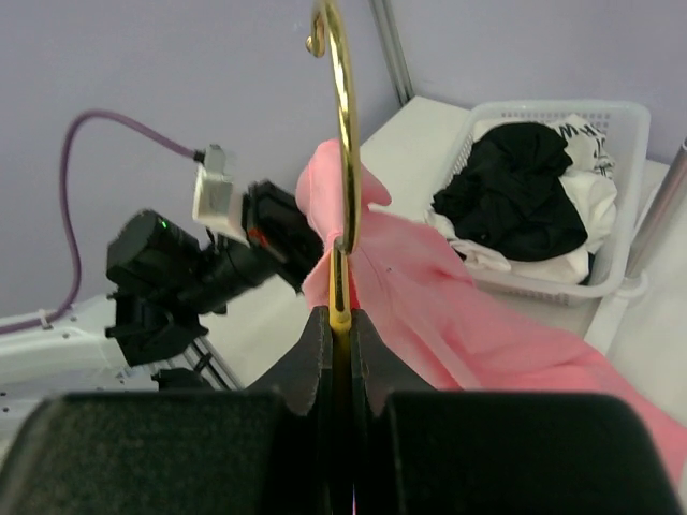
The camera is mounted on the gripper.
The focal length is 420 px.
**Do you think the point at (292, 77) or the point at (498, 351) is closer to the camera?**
That would be the point at (498, 351).

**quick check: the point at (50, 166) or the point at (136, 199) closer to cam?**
Going with the point at (50, 166).

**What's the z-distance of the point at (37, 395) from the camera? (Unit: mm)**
I'd say 452 mm.

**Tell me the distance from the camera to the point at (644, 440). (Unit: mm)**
I'd estimate 32 mm.

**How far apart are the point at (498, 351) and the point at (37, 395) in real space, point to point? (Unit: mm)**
Approximately 513 mm.

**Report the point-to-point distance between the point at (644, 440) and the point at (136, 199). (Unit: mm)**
790 mm

